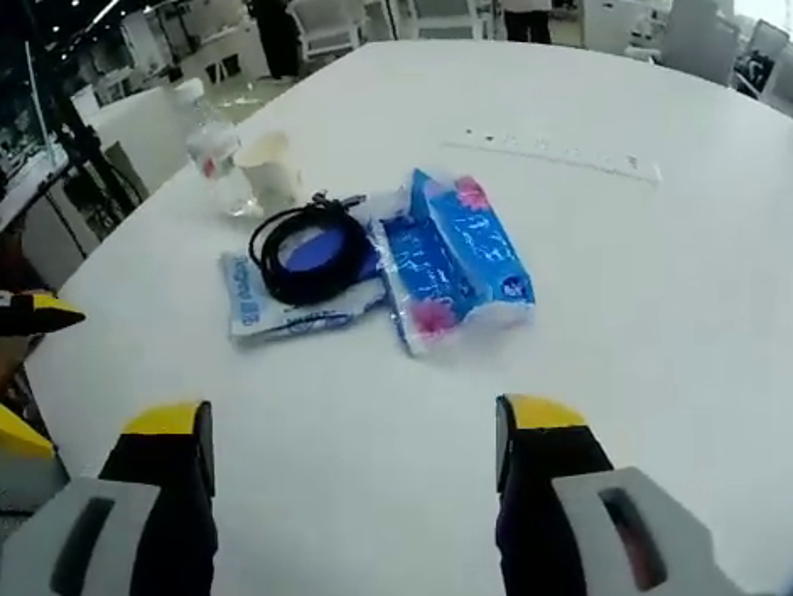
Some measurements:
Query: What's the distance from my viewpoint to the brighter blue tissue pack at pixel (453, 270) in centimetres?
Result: 23.9 centimetres.
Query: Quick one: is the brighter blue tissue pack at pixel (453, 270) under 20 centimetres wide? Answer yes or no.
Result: Yes.
